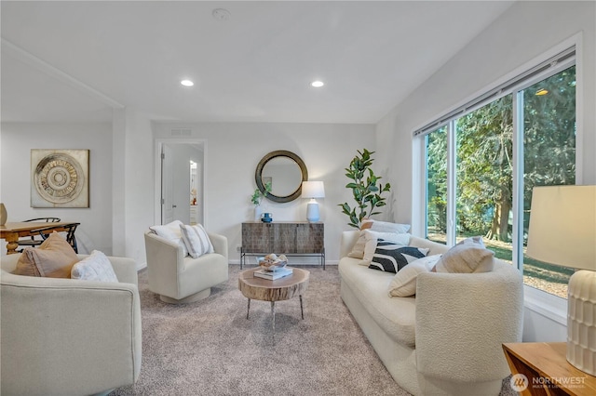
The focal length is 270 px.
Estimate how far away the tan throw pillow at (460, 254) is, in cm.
158.7
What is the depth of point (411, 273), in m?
1.827
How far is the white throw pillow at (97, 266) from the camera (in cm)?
159.2
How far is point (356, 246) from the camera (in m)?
2.946
